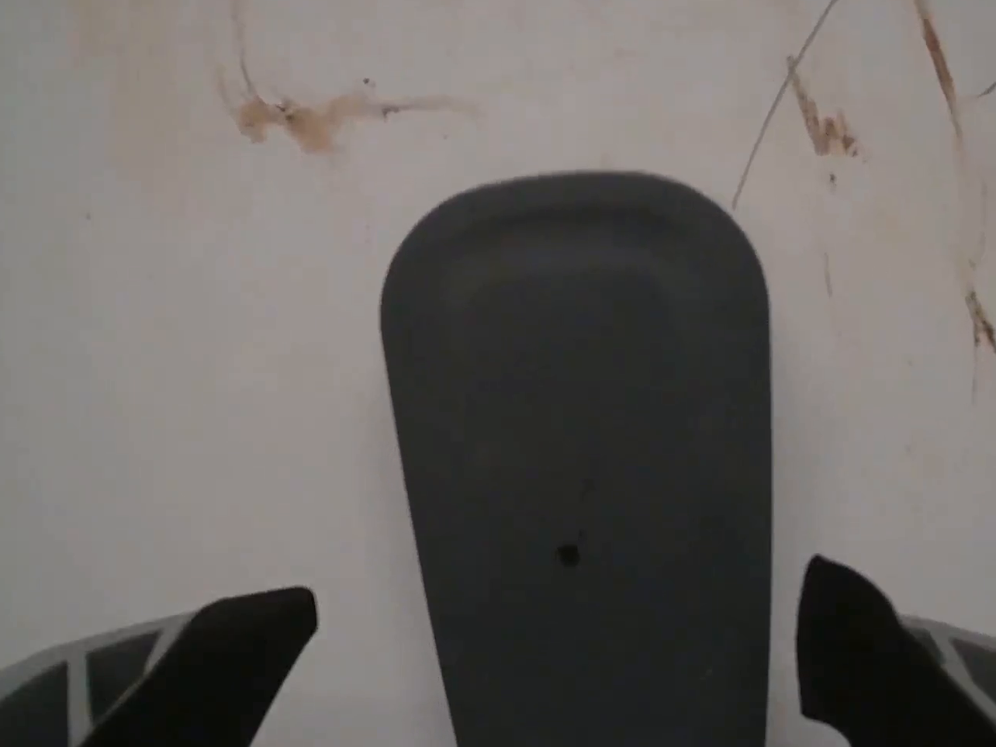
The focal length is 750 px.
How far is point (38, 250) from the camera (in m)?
0.138
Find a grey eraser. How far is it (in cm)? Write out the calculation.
Pixel: (582, 498)
Endpoints: (409, 506), (771, 497)
Apparent span = √((771 − 409)² + (506 − 497)²) = 362 px
True span ≈ 5.9 cm
Distance = focal length × true span / apparent span = 750 × 5.9 / 362 = 12.2 cm
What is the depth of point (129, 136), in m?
0.129
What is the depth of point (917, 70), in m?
0.114
